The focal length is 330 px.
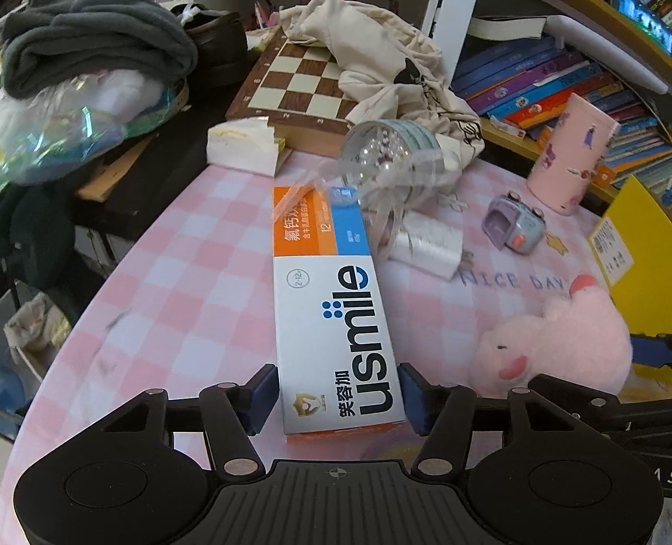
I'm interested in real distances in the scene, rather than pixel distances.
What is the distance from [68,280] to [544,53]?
69.7 centimetres

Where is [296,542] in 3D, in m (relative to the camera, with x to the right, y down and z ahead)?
(-0.006, 0.042, 0.039)

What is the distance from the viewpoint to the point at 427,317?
0.225 metres

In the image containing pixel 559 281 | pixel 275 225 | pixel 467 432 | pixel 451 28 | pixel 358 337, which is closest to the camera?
pixel 467 432

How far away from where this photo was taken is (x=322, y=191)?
7.83 inches

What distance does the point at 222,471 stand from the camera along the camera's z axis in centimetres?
5.6

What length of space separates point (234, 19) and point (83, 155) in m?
0.249

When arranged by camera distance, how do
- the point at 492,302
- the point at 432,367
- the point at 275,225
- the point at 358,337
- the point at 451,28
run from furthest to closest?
the point at 451,28 → the point at 492,302 → the point at 432,367 → the point at 275,225 → the point at 358,337

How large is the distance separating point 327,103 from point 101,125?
22.4cm

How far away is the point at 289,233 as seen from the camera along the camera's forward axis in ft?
0.568

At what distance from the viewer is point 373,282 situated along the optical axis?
0.160 meters

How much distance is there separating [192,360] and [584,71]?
2.127ft

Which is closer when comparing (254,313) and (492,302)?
(254,313)

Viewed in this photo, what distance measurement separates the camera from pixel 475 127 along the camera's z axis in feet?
1.213

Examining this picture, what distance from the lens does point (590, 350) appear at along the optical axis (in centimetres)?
13.4

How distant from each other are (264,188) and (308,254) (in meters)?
0.157

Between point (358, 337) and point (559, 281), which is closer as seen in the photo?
point (358, 337)

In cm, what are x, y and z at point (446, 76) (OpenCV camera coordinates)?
(14.5, -26.3, 36.9)

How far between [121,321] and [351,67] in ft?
1.050

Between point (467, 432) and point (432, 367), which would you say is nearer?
point (467, 432)

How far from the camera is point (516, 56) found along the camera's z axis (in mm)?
384

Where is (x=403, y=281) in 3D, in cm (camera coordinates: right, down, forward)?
(5.0, 0.7, 24.4)

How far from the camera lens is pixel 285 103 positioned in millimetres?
317
